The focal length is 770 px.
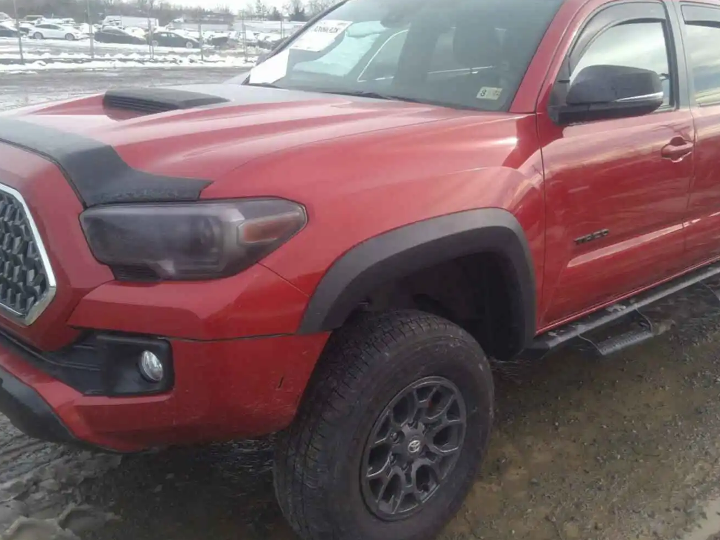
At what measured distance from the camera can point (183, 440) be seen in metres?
2.22

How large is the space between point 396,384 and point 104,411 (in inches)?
33.2

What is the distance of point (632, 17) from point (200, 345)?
2508 millimetres

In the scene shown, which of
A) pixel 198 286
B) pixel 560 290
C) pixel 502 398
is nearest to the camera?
pixel 198 286

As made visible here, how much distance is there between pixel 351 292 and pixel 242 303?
0.33m

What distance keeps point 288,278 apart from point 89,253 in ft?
1.74

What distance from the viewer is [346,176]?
2255 mm

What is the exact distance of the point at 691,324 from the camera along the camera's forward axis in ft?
15.3

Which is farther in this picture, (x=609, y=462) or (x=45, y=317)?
(x=609, y=462)

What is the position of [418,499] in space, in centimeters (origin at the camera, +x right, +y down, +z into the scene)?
(20, 78, 262)

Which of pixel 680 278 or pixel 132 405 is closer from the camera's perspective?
pixel 132 405

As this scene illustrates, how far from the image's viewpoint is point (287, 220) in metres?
2.12

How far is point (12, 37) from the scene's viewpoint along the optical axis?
3957 centimetres

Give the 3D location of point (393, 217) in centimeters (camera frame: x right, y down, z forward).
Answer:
(10, -16, 231)

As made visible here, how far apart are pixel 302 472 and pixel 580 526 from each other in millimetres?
1118

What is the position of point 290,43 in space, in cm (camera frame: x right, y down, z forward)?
(-36, -118, 407)

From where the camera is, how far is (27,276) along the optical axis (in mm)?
2241

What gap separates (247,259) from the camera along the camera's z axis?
207cm

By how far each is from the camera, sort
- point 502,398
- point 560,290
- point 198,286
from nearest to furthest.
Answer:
point 198,286 → point 560,290 → point 502,398

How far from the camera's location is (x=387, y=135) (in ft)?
8.04

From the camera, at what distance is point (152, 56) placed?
28788 millimetres

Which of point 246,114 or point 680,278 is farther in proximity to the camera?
point 680,278

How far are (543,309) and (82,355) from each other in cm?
166
